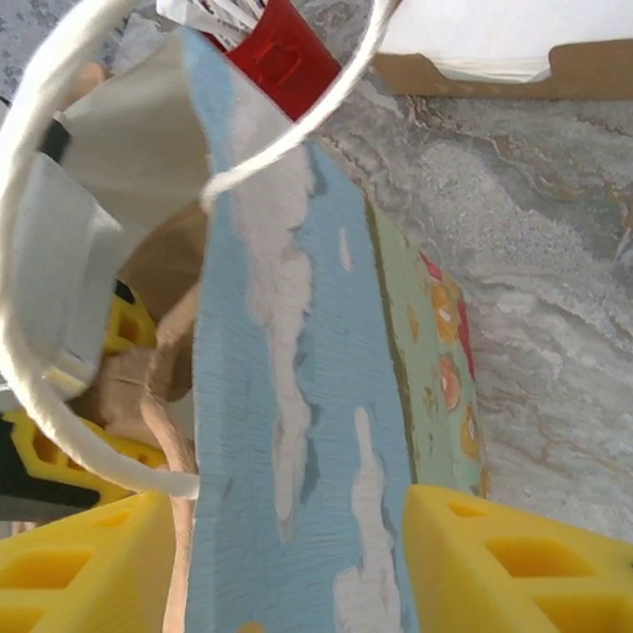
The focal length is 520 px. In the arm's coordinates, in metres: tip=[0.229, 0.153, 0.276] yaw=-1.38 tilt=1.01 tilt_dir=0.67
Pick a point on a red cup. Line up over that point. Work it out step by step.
Red cup: pixel (284, 58)
Spot straight below the gripper: (559, 525)
Error right in the picture ≈ -0.118 m
Error up in the picture ≈ 0.364 m
Picture right, in the arm's axes = (cos(yaw), sin(yaw)) = (cos(-1.38), sin(-1.38)) = (0.190, -0.982)
Picture up, in the arm's axes = (-sin(yaw), cos(yaw)) = (0.982, 0.190)
Move = error right · picture right + error up · picture up = -0.118 · (0.190, -0.982) + 0.364 · (0.982, 0.190) = (0.335, 0.185) m
Target = tip + move = (0.229, 0.153) + (0.335, 0.185) = (0.564, 0.338) m
Length of the move = √(0.335² + 0.185²) = 0.383 m
Lined up before the move (within 0.02 m)? 0.383 ≥ 0.02, so no
